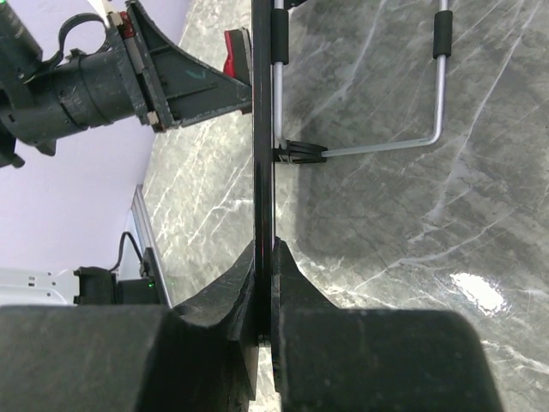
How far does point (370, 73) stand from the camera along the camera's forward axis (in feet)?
0.840

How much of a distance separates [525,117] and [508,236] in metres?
0.062

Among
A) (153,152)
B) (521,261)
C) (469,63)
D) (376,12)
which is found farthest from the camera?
(153,152)

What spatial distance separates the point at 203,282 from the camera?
478 mm

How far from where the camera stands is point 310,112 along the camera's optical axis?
30.9 cm

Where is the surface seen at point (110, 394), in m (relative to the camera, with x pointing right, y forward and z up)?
(-0.015, 0.029, -0.016)

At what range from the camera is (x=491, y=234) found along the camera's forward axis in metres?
0.181

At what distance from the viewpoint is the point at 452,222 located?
19.9 cm

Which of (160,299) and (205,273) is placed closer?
(205,273)

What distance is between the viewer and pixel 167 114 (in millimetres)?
276

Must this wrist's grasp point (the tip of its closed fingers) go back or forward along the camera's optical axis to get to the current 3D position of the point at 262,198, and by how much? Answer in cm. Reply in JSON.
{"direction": "back", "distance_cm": 3.9}

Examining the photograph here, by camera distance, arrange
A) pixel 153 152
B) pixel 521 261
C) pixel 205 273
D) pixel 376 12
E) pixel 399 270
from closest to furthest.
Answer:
pixel 521 261 < pixel 399 270 < pixel 376 12 < pixel 205 273 < pixel 153 152

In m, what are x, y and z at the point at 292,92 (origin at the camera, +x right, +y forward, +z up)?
(0.011, 0.334, 0.111)

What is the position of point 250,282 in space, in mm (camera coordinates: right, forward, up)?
(-9, 96, -22)

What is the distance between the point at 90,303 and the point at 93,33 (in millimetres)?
466

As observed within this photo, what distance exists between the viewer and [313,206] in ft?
0.981

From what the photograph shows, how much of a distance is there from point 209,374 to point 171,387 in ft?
0.059

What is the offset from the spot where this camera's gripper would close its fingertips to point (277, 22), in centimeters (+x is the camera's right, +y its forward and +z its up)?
(0.4, -3.8, 7.9)

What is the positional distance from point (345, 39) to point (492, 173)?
0.545 ft

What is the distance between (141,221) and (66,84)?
53.2 centimetres

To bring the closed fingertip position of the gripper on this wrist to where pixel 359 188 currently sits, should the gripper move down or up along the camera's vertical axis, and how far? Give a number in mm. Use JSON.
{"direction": "up", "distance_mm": 31}

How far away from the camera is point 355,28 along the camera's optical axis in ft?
0.887

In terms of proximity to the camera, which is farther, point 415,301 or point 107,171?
point 107,171

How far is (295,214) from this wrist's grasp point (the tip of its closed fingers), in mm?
171

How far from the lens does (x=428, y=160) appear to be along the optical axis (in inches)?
8.40

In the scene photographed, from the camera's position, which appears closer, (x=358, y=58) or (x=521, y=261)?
(x=521, y=261)

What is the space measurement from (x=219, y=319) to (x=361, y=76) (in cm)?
24.5
